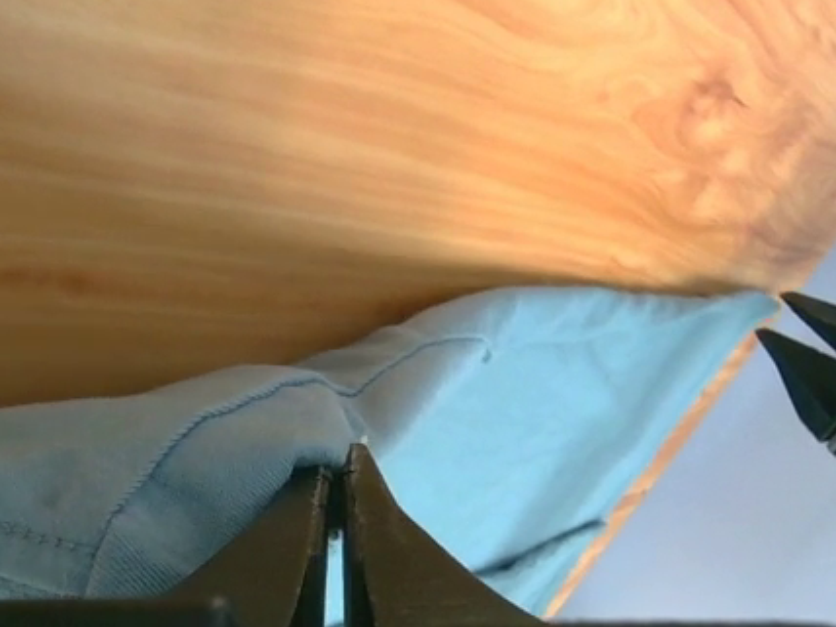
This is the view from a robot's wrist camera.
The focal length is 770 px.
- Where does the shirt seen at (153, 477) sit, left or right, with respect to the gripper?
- Left.
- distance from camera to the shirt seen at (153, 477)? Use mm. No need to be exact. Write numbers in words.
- One hundred forty-three millimetres.
